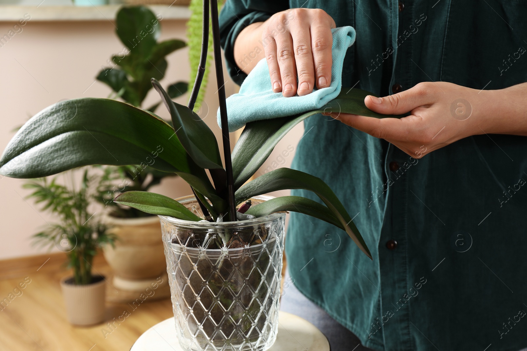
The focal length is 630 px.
Give me the range from the camera to the microfiber cloth at pixel (275, 102). [m] Leave out the unit. 0.588
please estimate depth for the potted plant in background at pixel (139, 177)
[m] Leave out the unit. 1.714
Tell me the distance from the viewpoint to the beige ceramic pot at pixel (136, 252). [m] Leave out the unit. 1.670
